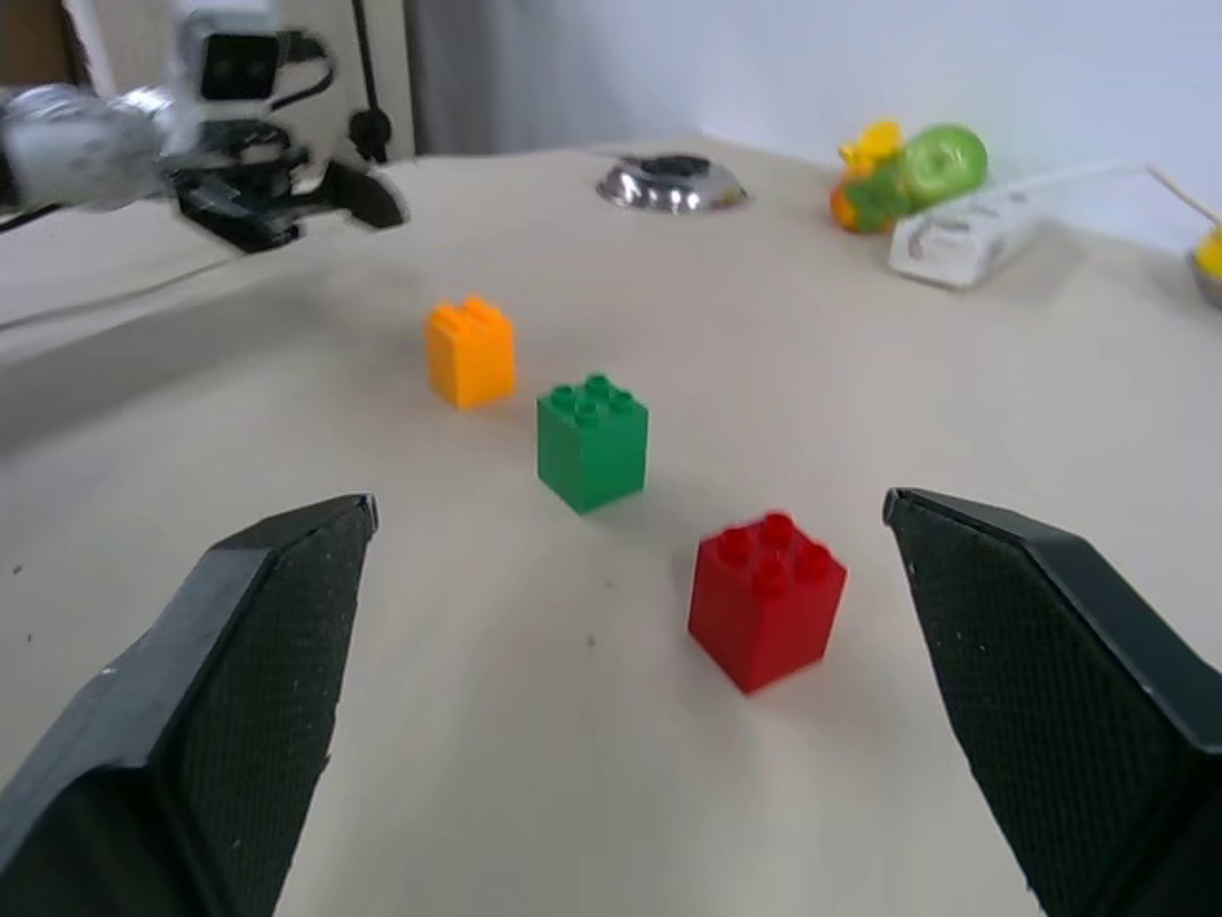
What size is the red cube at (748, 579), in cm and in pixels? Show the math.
Actual size ≈ 5.2 cm
Edges: (711, 537), (819, 658)
Size in pixels = sqrt((819 - 711)^2 + (658 - 537)^2) = 162 px
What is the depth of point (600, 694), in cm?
23.0
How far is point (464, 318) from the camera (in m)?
0.366
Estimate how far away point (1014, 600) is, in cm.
7.4
